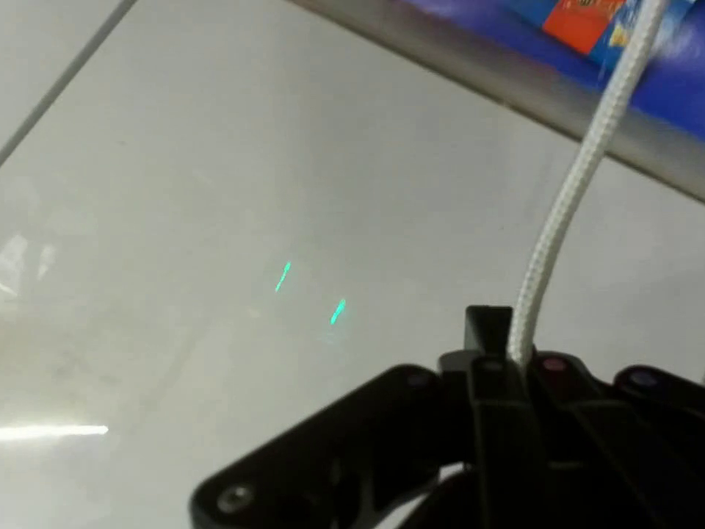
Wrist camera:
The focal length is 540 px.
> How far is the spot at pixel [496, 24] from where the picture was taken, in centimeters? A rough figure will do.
approx. 29 centimeters
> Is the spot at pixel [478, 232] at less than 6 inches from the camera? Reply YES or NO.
NO
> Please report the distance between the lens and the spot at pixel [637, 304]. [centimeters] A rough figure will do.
approx. 29 centimeters
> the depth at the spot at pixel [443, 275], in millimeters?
approx. 291 millimeters
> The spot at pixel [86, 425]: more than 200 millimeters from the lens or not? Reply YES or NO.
YES
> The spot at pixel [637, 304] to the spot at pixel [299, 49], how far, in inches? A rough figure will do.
approx. 10 inches
